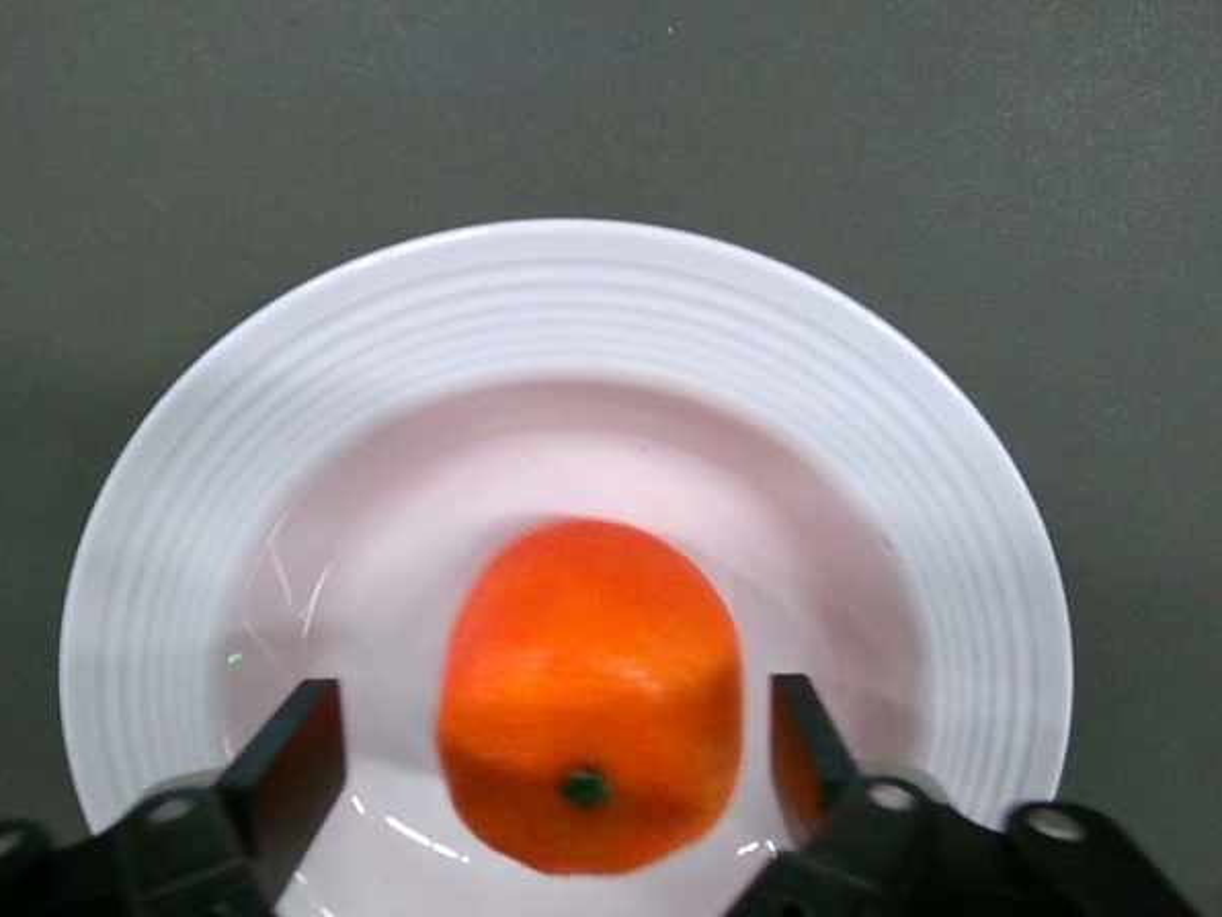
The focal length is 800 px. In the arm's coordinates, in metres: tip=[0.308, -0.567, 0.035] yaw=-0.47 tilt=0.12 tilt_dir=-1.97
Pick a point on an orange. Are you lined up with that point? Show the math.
Orange: at (587, 696)
Going straight down, the gripper lands at: (559, 733)
Error right in the picture ≈ 0.007 m
Error up in the picture ≈ 0.024 m
Picture right, in the arm's axes = (cos(yaw), sin(yaw)) = (cos(-0.47), sin(-0.47)) = (0.892, -0.453)
Picture up, in the arm's axes = (-sin(yaw), cos(yaw)) = (0.453, 0.892)
Move = error right * picture right + error up * picture up = 0.007 * (0.892, -0.453) + 0.024 * (0.453, 0.892) = (0.017, 0.018) m
Goal = tip + move = (0.308, -0.567) + (0.017, 0.018) = (0.325, -0.549) m
Length of the move = sqrt(0.017^2 + 0.018^2) = 0.025 m
Lined up (within 0.02 m)? 0.025 >= 0.02, so no
